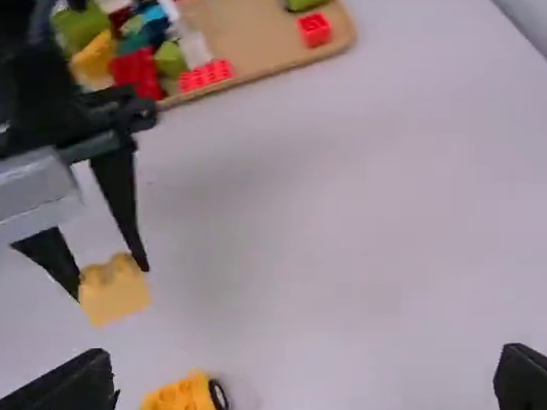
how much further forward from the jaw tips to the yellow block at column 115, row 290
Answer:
I'd say 0.102 metres.
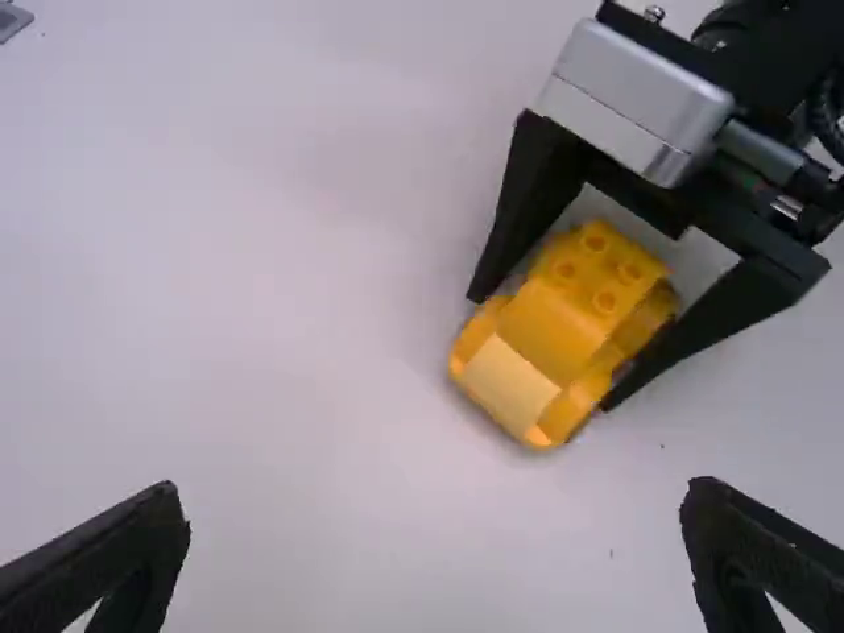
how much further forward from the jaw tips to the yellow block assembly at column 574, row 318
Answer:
I'd say 0.097 metres.
